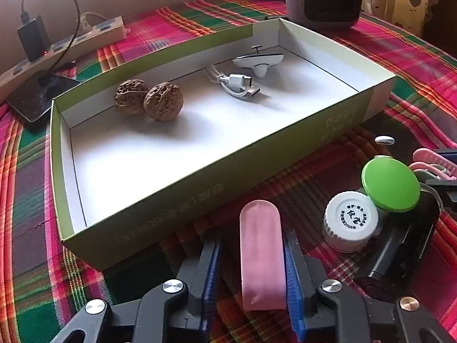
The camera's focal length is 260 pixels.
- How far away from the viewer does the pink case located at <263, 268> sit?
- 10.0 cm
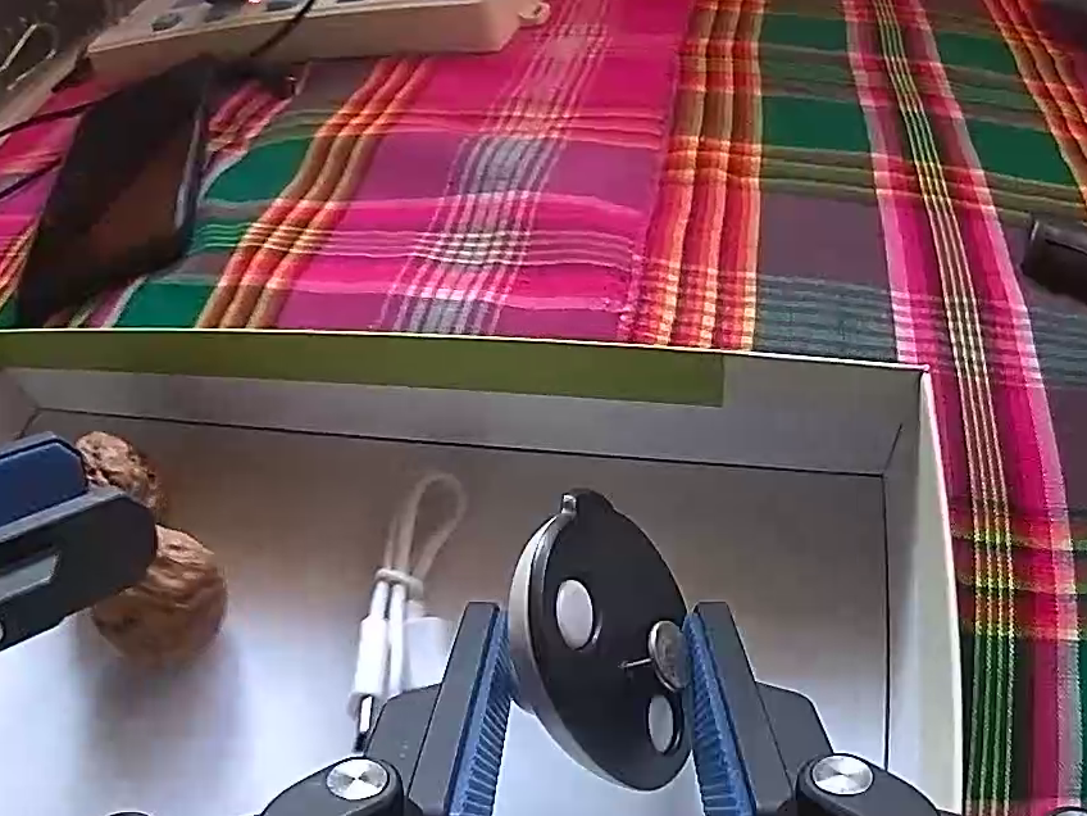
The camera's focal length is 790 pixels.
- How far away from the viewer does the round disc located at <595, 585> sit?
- 11.5 cm
